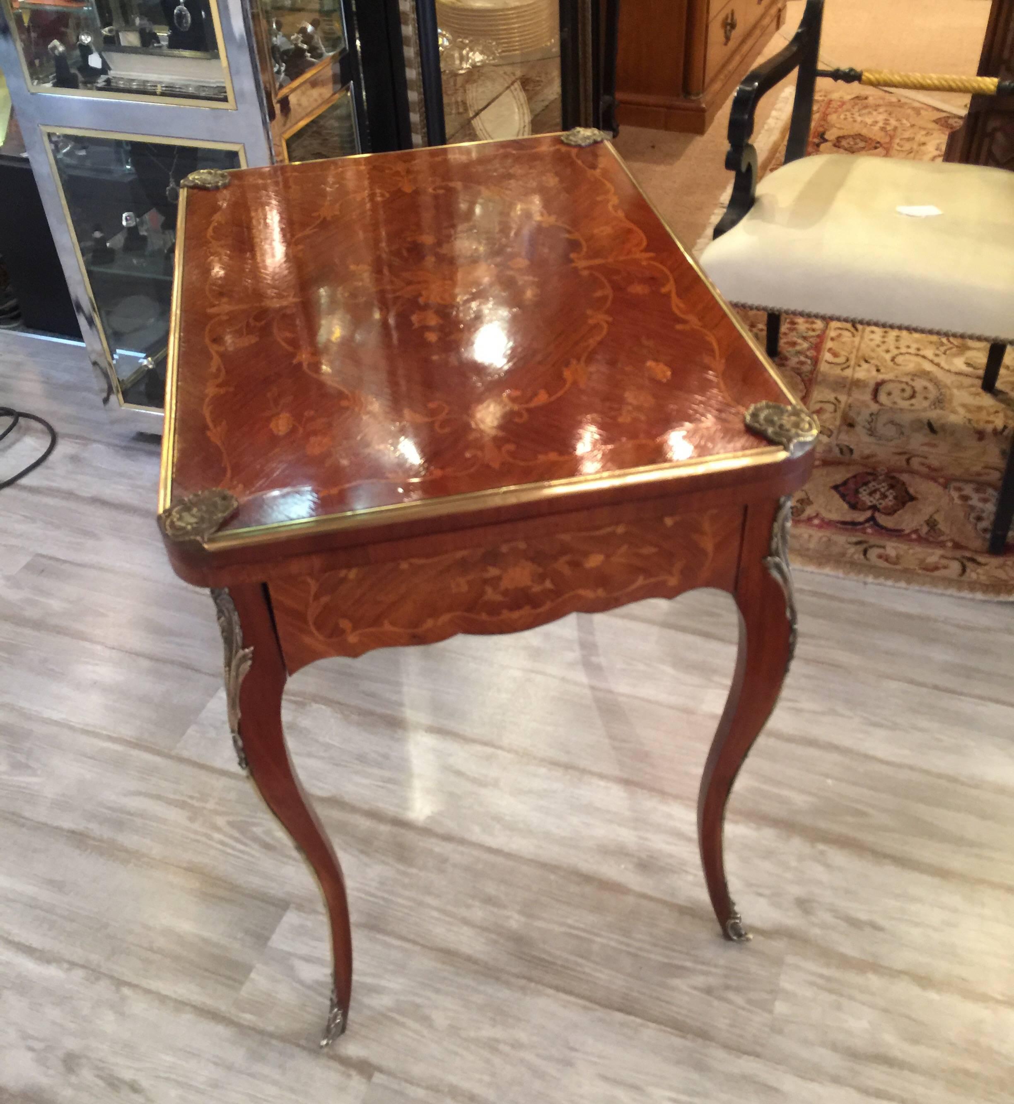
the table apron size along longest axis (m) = 0.4
